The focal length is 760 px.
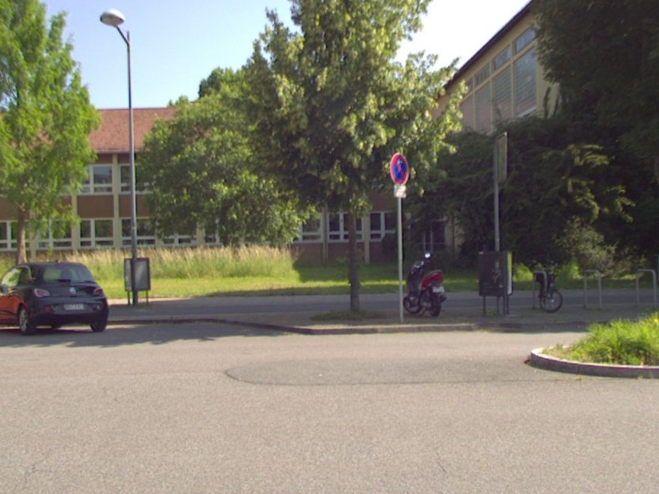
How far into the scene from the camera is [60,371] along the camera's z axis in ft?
29.5

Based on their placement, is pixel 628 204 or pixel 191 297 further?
pixel 628 204

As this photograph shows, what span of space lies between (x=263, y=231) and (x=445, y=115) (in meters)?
20.6

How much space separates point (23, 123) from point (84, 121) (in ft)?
9.48

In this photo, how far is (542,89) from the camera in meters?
34.9

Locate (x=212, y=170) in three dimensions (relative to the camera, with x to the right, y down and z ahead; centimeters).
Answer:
(-539, -339, 3466)

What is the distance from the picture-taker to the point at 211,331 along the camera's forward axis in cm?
1579

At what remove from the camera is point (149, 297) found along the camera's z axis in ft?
77.3

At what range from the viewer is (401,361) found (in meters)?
9.37

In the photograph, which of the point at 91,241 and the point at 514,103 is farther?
the point at 91,241

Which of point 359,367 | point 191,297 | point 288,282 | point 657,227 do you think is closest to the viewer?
point 359,367

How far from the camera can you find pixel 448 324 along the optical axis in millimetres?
14414

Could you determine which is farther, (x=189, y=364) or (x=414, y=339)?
(x=414, y=339)

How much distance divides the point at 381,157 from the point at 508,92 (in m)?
26.7

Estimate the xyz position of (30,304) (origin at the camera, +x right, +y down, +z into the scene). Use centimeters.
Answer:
(-574, 108, 1419)

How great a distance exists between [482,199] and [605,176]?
532 cm

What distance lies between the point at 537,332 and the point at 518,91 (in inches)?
1042

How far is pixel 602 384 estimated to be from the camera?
24.5 feet

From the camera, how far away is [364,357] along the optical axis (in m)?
10.1

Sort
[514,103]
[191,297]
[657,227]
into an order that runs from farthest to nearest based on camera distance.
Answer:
[514,103] > [657,227] > [191,297]

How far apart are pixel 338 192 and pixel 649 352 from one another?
24.0ft

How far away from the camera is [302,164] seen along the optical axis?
1500 cm

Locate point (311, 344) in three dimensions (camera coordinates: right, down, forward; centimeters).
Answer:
(-30, 149, 1195)
